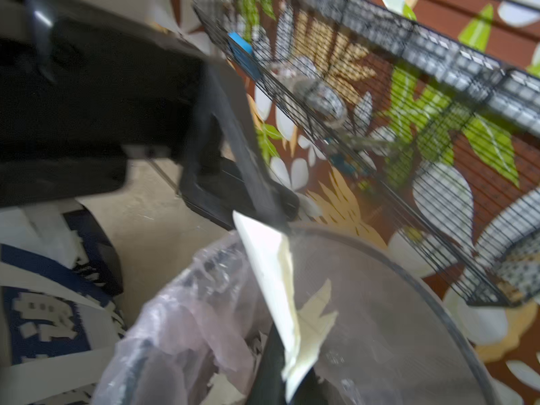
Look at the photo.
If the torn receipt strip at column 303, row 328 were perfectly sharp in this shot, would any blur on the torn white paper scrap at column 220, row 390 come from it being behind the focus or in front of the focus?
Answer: behind the focus
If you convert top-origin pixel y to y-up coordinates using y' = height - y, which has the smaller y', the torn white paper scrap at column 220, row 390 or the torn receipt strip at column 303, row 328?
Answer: the torn white paper scrap
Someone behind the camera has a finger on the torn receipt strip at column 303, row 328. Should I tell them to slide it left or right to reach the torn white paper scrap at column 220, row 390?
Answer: left
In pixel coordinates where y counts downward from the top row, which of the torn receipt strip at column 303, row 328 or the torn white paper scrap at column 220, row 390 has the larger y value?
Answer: the torn white paper scrap
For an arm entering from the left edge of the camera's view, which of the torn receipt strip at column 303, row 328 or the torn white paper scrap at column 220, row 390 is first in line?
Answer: the torn white paper scrap
